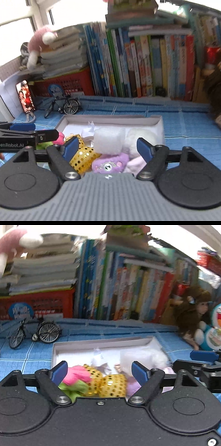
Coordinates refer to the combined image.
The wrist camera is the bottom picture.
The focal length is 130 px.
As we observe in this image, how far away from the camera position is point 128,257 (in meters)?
0.36

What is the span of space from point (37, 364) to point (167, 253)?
59.1cm

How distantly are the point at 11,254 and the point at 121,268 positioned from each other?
0.36 metres

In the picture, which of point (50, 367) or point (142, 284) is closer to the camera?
point (50, 367)

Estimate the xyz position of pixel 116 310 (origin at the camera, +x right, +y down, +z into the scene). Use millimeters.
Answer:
(25, -97, 488)

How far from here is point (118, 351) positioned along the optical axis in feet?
1.18

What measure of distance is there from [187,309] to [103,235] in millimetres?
411

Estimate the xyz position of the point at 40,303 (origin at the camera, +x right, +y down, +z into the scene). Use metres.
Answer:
(-0.221, -0.100, 0.350)

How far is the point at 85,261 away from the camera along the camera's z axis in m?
0.32

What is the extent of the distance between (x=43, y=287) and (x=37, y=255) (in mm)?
103

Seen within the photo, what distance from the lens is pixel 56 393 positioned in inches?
2.48

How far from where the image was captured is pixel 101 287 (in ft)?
1.33

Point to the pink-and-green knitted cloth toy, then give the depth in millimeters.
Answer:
(76, 380), 201 millimeters

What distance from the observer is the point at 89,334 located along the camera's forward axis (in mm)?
404

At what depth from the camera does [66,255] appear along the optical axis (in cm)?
27.6

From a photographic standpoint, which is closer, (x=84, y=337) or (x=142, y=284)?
(x=84, y=337)

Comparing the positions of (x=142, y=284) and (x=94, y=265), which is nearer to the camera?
(x=94, y=265)

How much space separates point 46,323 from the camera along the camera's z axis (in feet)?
1.20
